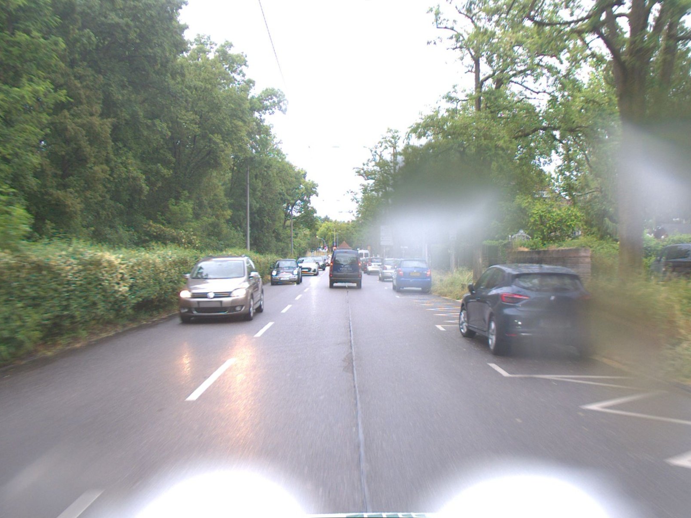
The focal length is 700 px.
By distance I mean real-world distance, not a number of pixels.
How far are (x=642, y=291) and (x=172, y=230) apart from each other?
126 feet

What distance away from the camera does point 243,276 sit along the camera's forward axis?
18.0m

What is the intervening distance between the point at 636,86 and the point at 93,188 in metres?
26.0

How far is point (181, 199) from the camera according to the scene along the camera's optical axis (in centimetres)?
5021

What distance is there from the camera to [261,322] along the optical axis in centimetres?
1668

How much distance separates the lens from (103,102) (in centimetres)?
3349

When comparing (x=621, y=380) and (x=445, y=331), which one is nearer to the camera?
(x=621, y=380)

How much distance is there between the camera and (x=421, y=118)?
2465 cm

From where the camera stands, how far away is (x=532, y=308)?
36.1ft

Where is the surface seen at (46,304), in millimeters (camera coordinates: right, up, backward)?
(-4774, -700, -11282)

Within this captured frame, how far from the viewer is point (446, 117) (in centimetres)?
2692

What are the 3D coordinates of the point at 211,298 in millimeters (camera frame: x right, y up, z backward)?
(-3280, -924, -17207)

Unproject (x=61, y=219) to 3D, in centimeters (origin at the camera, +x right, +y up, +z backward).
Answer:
(-1277, 169, -3172)

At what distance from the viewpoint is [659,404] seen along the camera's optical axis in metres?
7.45

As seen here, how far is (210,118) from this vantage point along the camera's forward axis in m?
49.8

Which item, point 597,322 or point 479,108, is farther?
point 479,108

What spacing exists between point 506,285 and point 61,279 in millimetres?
7352

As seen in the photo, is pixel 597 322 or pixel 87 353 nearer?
pixel 597 322

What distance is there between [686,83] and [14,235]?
504 inches

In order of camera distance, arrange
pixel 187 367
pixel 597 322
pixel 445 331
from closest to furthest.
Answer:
pixel 187 367
pixel 597 322
pixel 445 331

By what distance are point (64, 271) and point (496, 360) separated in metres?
7.28

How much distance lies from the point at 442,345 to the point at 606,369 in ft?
10.3

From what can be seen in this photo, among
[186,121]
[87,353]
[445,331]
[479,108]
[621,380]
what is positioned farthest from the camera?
[186,121]
